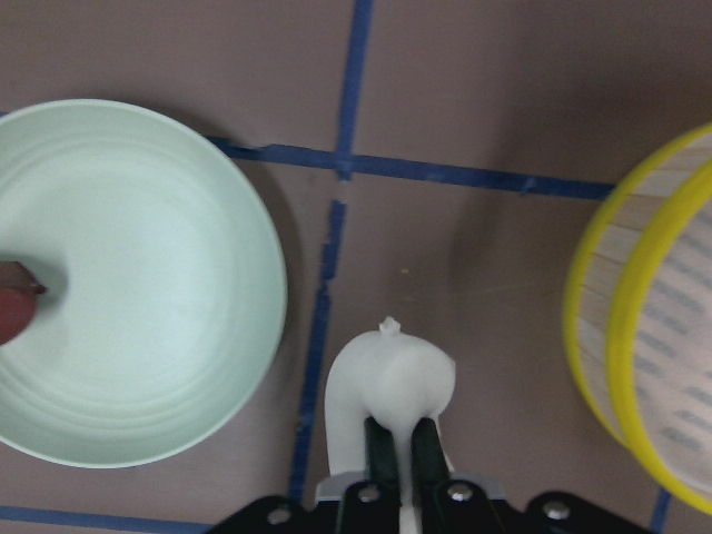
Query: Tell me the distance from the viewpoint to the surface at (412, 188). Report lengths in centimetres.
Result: 30.1 centimetres or so.
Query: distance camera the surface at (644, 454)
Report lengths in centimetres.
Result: I'd estimate 22.3 centimetres.
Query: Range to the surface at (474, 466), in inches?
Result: Somewhere near 13.1 inches.
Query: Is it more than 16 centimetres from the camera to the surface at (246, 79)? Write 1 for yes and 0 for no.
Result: 1
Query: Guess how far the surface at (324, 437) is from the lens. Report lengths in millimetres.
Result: 323 millimetres from the camera.
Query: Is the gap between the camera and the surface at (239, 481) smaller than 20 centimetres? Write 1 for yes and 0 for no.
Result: 0
